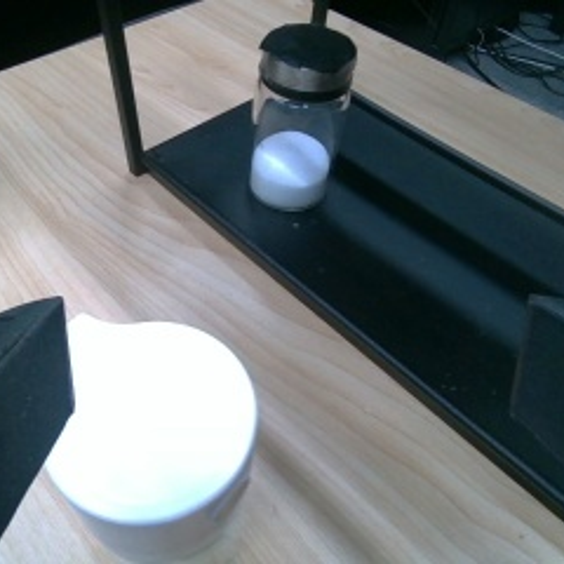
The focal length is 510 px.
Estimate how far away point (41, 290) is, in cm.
32.6
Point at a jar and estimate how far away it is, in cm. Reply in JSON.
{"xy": [301, 121], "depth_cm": 30.2}
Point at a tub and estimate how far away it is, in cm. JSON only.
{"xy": [149, 454], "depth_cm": 13.3}
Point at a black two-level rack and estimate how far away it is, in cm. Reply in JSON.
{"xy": [452, 269], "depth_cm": 33.3}
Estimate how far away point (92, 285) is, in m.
0.329
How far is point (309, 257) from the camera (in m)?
0.334
